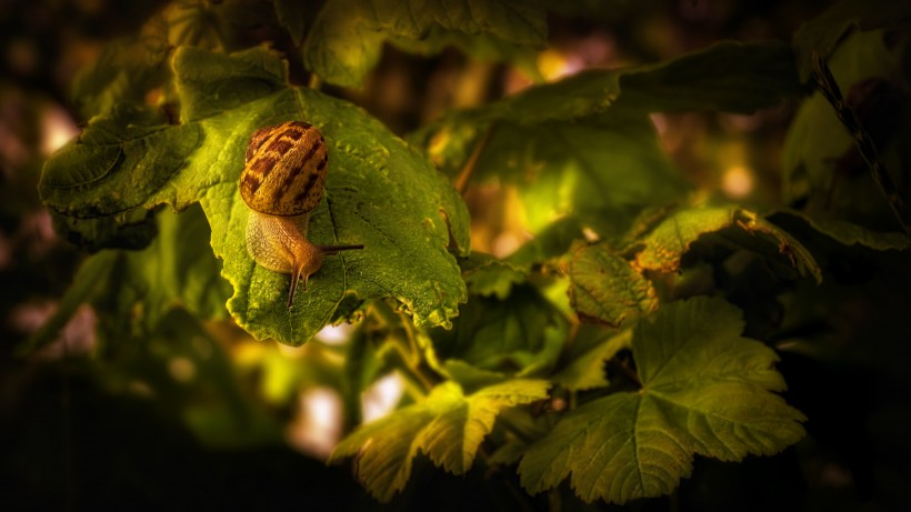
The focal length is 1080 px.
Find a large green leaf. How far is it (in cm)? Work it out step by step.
Position in the image: (212, 171)
Edges: (89, 124), (456, 264)
Size in pixels = sqrt((456 - 89)**2 + (264 - 124)**2) = 393 px
True size ~ 10.8 cm
Depth = focal length * true size / size in pixels = 1080 * 10.8 / 393 = 29.7 cm
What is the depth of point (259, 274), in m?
0.285
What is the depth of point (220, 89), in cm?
31.7
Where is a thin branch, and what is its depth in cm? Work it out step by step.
Position in the image: (473, 159)
Edges: (458, 190), (493, 121)
Size in pixels = sqrt((493 - 458)**2 + (190 - 121)**2) = 77 px
True size ~ 2.8 cm
Depth = focal length * true size / size in pixels = 1080 * 2.8 / 77 = 39.3 cm
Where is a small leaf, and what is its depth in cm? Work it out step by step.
Position in the image: (670, 411)
Edges: (528, 489), (774, 353)
Size in pixels = sqrt((774 - 528)**2 + (489 - 353)**2) = 281 px
True size ~ 8.0 cm
Depth = focal length * true size / size in pixels = 1080 * 8.0 / 281 = 30.7 cm
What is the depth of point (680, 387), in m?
0.324
